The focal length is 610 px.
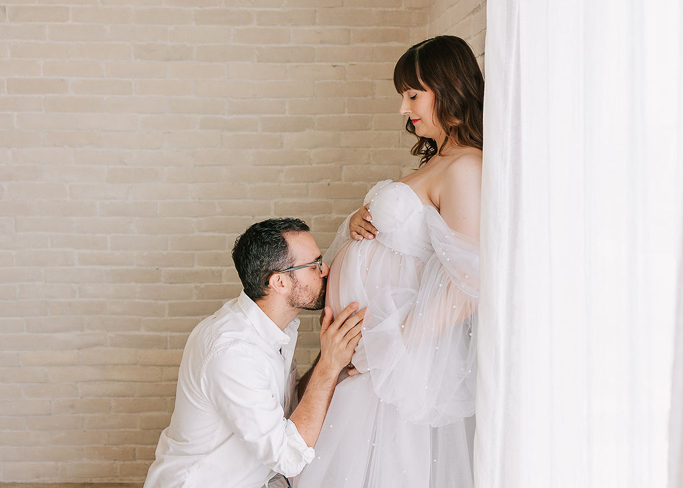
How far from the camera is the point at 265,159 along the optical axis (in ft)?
9.64

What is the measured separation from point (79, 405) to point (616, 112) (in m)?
2.84

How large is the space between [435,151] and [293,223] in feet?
1.79

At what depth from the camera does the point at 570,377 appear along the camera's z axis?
3.92 feet

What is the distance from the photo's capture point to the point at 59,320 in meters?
2.97

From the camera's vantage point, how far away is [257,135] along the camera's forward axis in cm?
292

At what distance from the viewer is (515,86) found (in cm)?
132

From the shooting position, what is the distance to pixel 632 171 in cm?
101

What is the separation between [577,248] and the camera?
1.17 m

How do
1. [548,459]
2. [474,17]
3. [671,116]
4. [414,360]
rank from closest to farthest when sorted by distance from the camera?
[671,116]
[548,459]
[414,360]
[474,17]

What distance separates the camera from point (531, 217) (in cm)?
130

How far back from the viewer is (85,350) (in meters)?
2.99

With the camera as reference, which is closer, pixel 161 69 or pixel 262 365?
pixel 262 365

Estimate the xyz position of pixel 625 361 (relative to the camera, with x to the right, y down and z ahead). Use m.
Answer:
(0.49, 0.20, 1.04)

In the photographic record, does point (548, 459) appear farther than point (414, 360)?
No

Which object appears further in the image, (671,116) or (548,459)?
(548,459)

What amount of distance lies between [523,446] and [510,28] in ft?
2.95

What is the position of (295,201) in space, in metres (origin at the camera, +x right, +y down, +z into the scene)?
(-0.23, -0.21, 2.96)

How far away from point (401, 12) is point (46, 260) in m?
2.09

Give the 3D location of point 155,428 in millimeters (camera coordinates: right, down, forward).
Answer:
(-936, 926, 3045)

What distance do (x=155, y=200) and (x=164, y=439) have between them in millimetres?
1327

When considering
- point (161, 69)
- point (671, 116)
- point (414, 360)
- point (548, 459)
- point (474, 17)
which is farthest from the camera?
point (161, 69)

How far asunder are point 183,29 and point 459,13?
1.30 m
